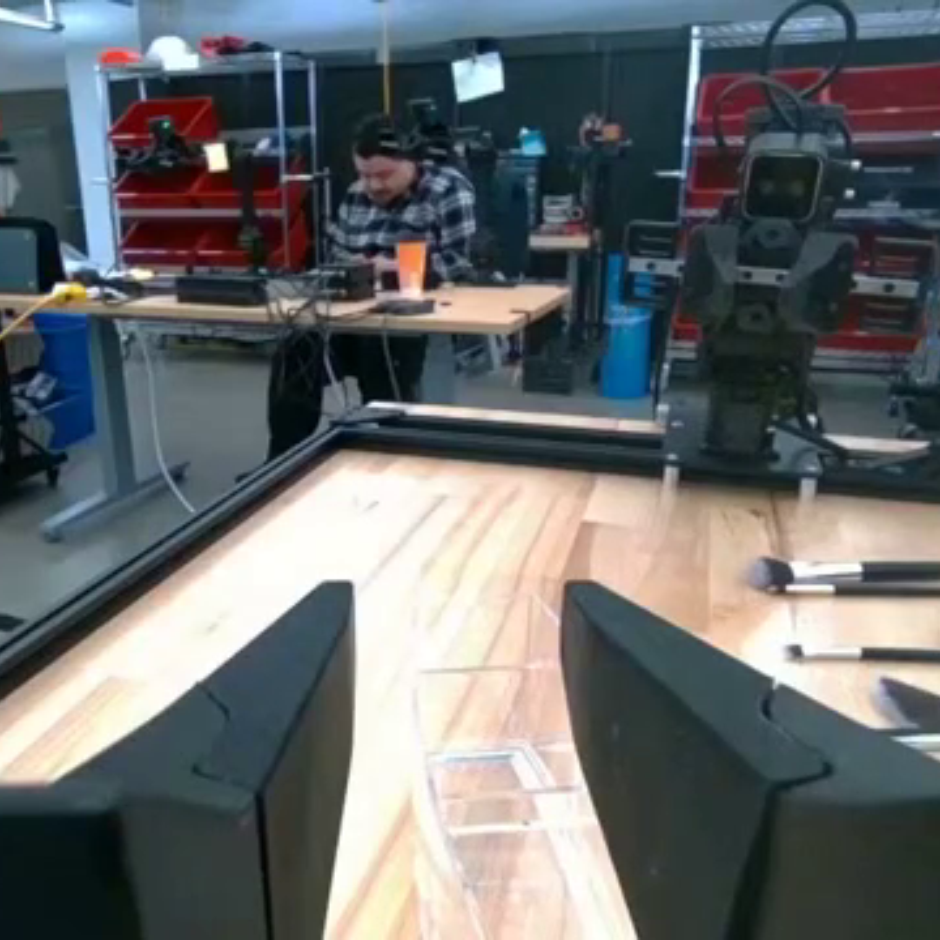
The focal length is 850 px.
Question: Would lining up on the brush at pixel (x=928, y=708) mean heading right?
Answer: yes

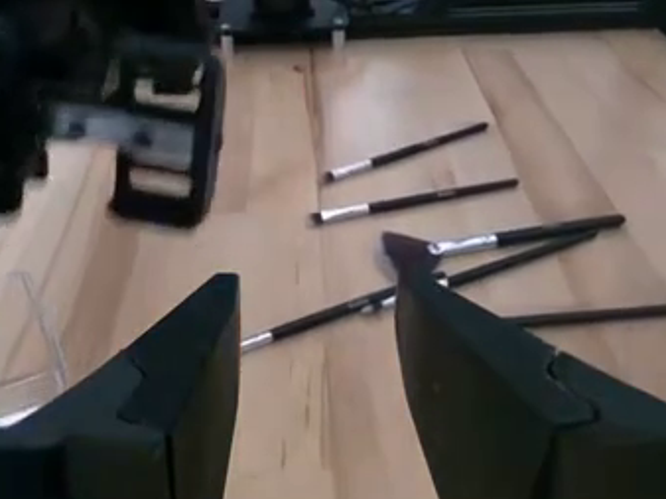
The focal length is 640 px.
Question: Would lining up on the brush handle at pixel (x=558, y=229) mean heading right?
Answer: yes

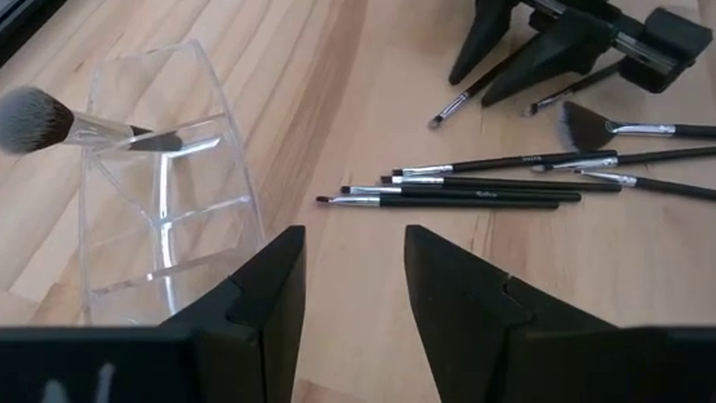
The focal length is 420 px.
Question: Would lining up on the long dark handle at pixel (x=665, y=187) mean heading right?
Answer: yes

